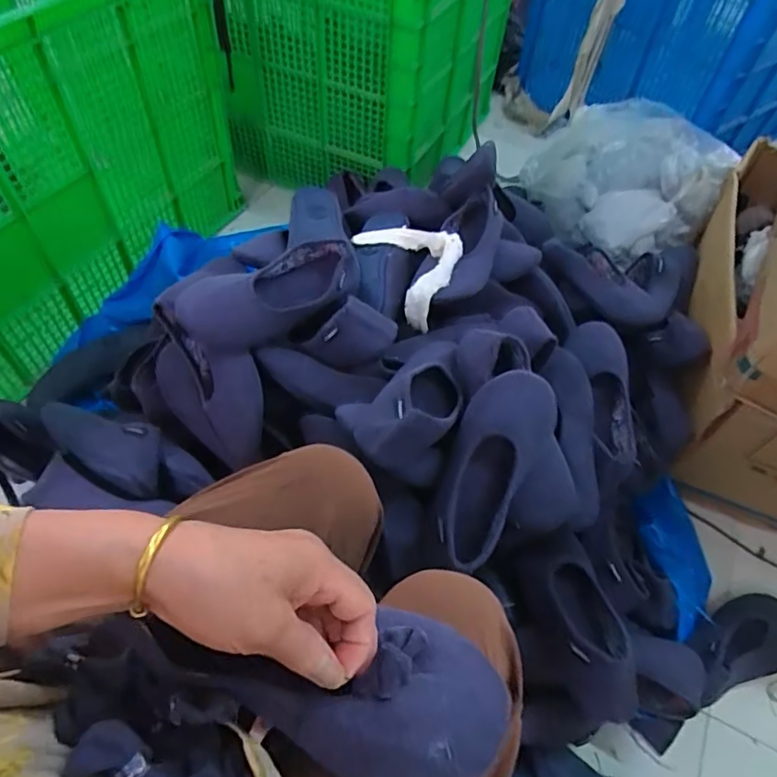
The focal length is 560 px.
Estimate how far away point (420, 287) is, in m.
0.77
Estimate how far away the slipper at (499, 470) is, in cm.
62.2
